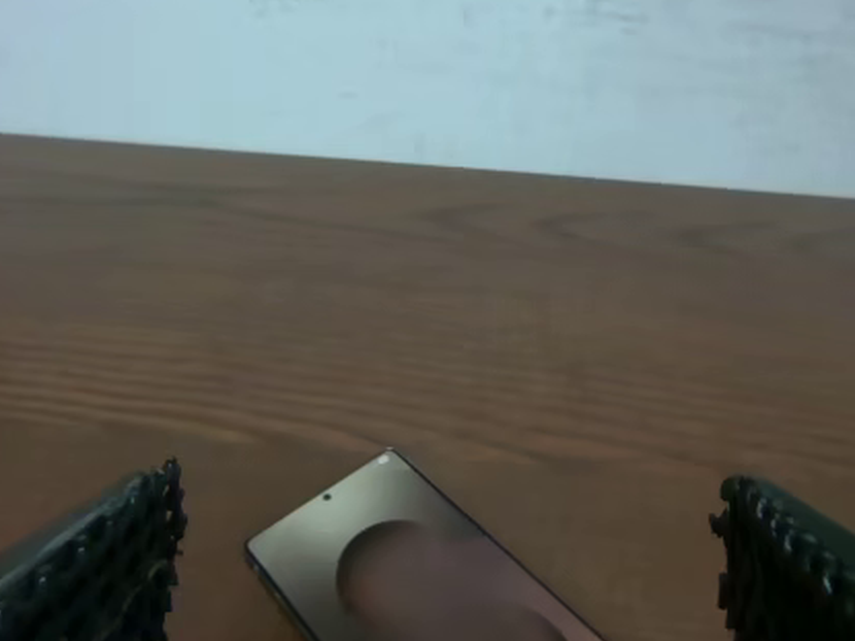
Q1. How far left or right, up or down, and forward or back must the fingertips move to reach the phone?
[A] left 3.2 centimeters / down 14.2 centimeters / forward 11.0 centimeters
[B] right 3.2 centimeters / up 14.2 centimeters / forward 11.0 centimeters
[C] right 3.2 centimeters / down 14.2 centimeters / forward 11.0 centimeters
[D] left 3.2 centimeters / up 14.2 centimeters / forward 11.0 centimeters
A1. A

